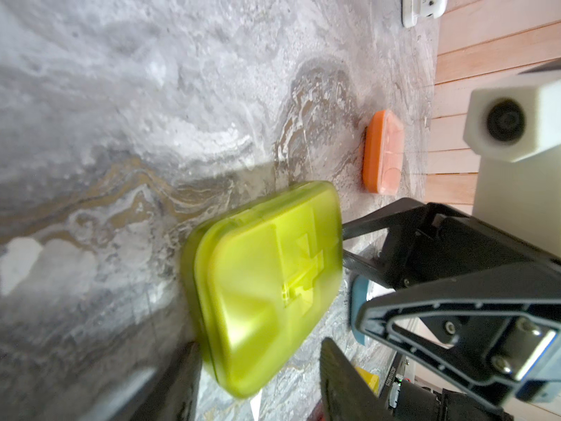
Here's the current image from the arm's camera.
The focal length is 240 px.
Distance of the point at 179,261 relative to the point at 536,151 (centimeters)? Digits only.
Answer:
14.9
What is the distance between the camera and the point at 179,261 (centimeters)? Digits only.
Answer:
8.5
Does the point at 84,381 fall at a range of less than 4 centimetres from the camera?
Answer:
Nope
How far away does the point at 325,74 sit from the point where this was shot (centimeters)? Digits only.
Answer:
15.8
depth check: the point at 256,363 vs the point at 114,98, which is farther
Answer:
point at 256,363
